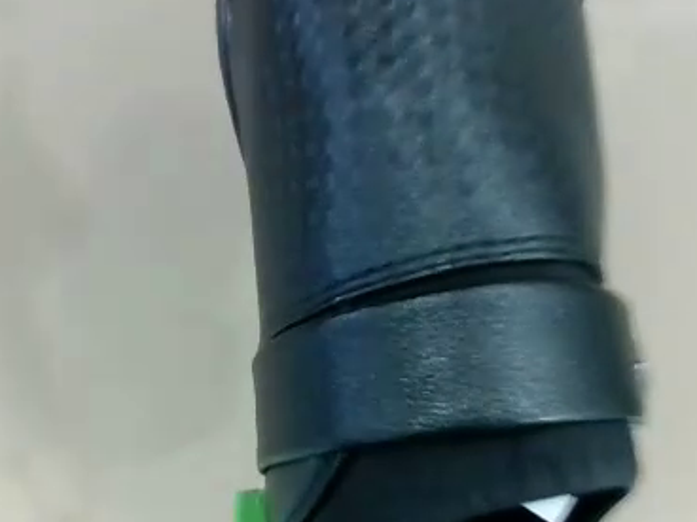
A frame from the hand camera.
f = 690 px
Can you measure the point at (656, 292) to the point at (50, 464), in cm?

About 32 cm apart.

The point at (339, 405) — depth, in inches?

The depth is 4 in.

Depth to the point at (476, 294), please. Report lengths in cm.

Maybe 10 cm.

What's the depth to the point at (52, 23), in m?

Close to 0.26 m.

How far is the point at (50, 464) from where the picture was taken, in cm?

It's 34 cm away.

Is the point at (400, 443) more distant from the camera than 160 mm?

nope

